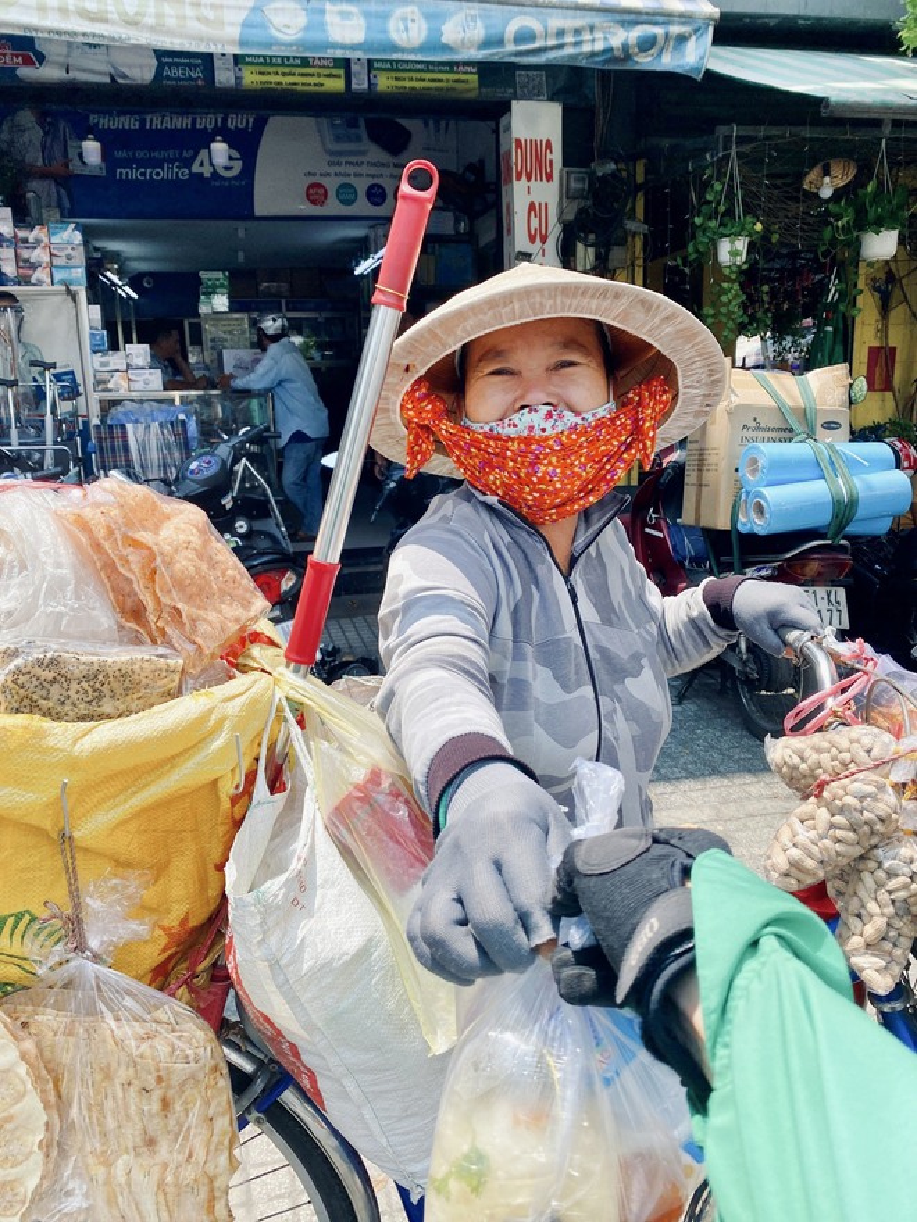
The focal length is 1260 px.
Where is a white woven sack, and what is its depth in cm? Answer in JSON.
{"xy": [327, 979], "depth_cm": 119.0}
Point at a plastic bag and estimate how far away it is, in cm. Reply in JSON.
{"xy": [374, 829], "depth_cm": 128.2}
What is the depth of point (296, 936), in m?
1.19
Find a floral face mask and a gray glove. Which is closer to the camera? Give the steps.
Floral face mask: at (541, 453), depth ≈ 140.8 cm
Gray glove: at (488, 878), depth ≈ 93.1 cm
Compare the depths: 93.1 < 140.8
Closer: gray glove
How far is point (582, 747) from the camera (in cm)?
137.9
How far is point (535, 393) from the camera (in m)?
1.46
